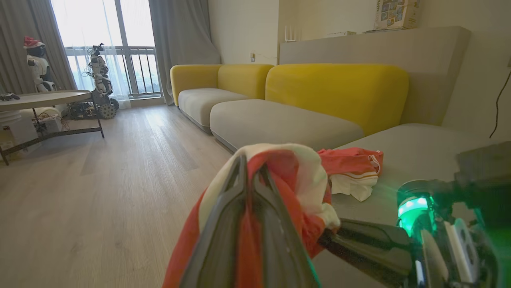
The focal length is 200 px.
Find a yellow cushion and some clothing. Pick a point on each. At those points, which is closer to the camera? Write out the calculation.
Yellow cushion: at (355, 92), depth ≈ 118.2 cm
Clothing: at (352, 164), depth ≈ 47.5 cm
Depths: 47.5 < 118.2
Answer: clothing
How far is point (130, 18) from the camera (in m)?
3.174
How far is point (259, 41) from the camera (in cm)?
246.2
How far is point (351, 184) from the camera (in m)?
0.482
